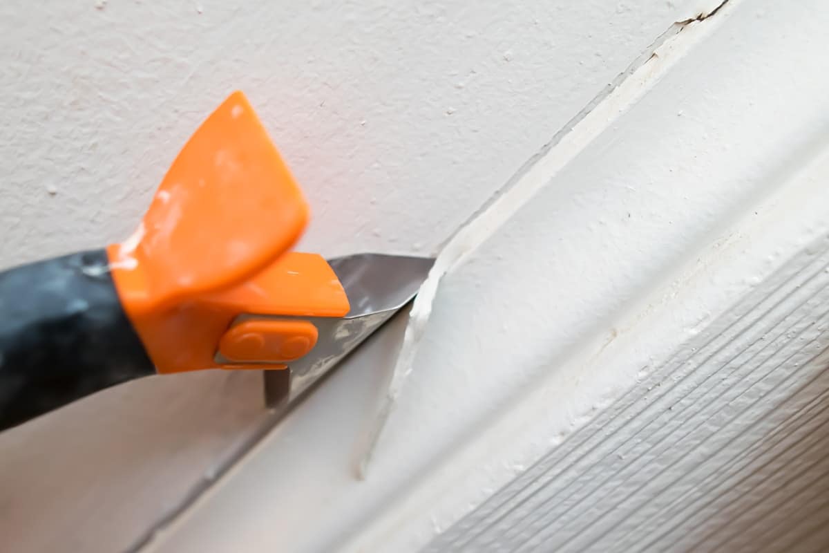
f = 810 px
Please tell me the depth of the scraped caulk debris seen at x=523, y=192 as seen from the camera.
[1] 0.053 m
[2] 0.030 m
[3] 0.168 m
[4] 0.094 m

[3]

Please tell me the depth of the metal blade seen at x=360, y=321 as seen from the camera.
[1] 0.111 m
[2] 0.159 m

[2]

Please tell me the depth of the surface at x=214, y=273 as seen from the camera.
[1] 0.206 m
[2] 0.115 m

[2]

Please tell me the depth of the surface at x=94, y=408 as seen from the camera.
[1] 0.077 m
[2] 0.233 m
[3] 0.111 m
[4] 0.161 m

[4]

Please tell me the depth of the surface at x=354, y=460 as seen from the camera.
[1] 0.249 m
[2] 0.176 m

[2]

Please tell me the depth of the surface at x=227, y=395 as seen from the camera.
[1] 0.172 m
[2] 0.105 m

[1]

